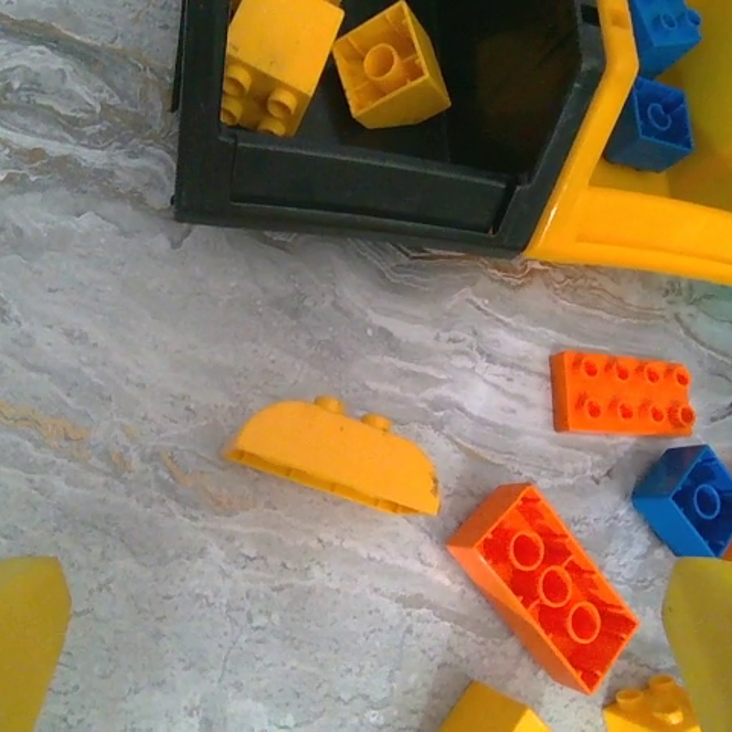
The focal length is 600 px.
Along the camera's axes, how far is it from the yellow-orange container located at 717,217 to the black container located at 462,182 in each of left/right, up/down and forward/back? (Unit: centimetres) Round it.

left 11 cm, up 0 cm, back 4 cm

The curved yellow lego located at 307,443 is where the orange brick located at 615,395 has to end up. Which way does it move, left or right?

left

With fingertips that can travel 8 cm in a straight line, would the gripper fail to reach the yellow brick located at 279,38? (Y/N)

Y

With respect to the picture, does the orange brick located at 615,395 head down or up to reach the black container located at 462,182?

up

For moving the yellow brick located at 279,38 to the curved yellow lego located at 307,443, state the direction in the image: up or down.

down

